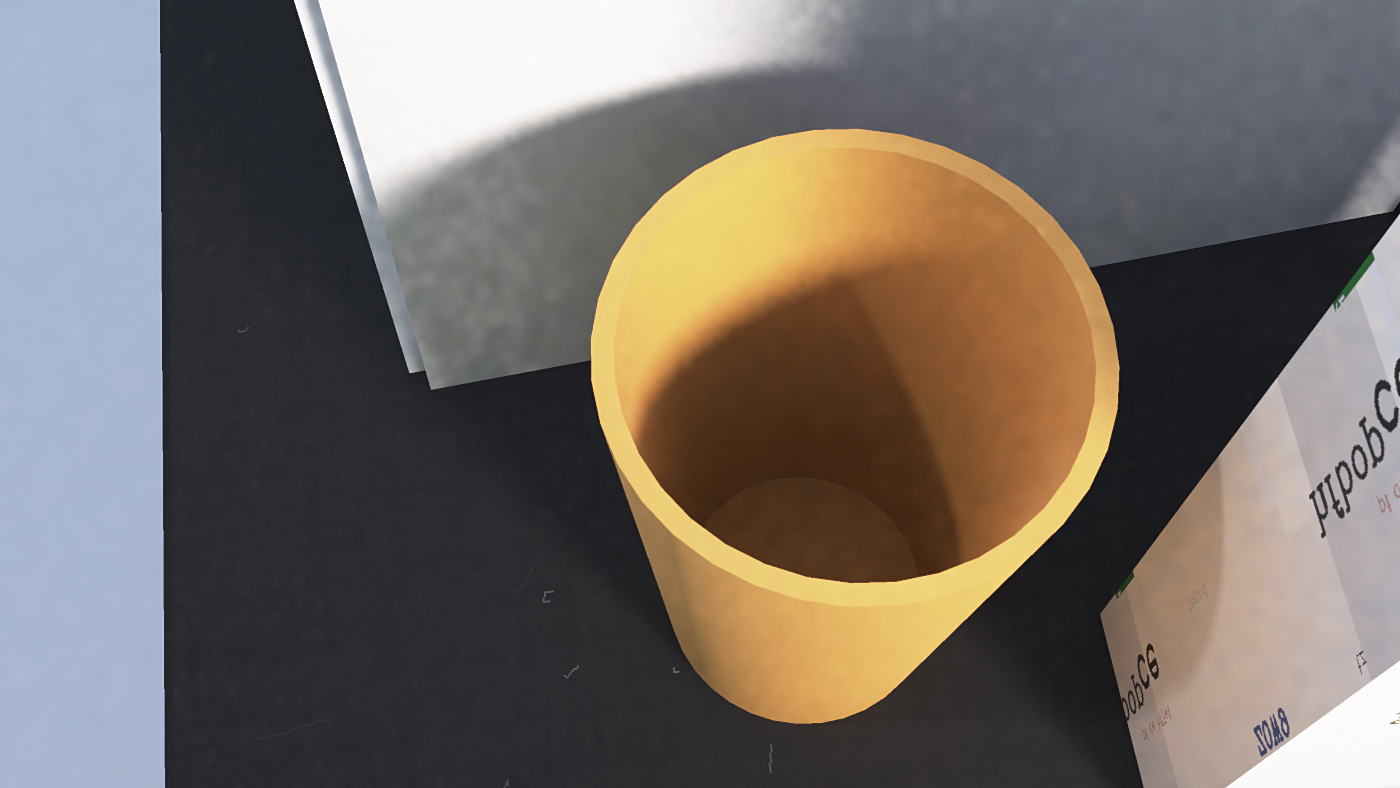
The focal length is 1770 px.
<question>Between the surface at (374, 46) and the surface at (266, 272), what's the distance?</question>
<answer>4.6 inches</answer>
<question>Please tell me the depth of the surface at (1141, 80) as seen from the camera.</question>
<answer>11.3 inches</answer>
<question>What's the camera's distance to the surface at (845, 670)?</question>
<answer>10.2 inches</answer>
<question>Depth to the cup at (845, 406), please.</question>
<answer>11.9 inches</answer>
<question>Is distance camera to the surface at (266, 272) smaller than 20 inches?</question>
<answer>Yes</answer>
